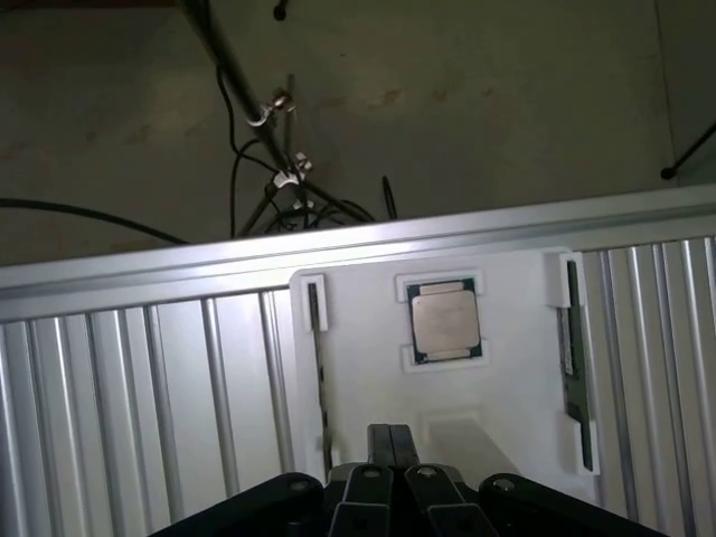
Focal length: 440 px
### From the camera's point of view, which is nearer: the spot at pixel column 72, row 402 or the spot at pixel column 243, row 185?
the spot at pixel column 72, row 402

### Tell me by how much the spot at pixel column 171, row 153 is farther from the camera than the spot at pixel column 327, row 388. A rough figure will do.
86cm

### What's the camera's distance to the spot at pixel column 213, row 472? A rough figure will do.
30cm

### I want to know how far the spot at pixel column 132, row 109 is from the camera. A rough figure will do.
116cm

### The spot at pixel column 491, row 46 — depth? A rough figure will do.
120cm

